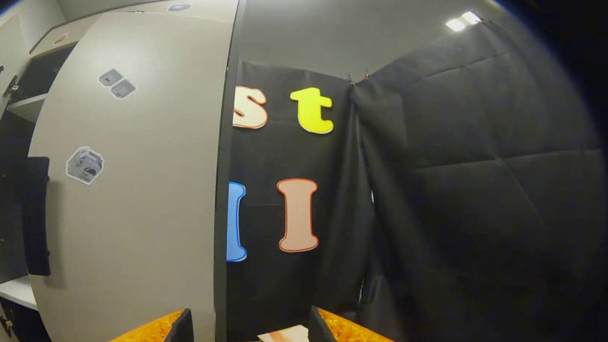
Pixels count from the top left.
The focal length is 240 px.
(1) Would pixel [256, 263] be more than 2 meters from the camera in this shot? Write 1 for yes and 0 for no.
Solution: 0
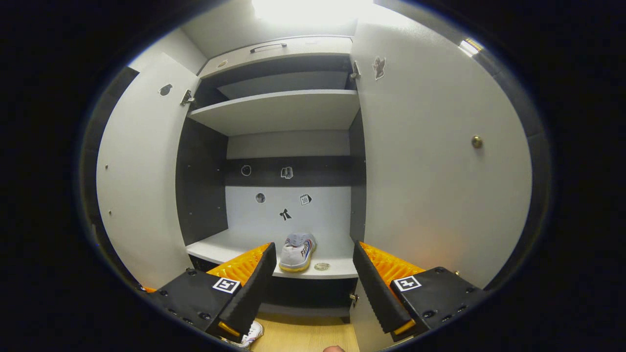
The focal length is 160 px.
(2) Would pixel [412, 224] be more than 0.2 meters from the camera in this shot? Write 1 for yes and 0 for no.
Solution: 0
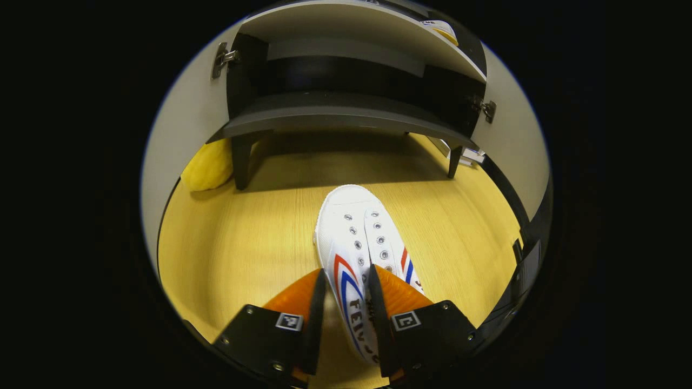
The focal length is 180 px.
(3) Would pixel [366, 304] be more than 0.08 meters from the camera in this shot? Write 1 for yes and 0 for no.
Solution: 1
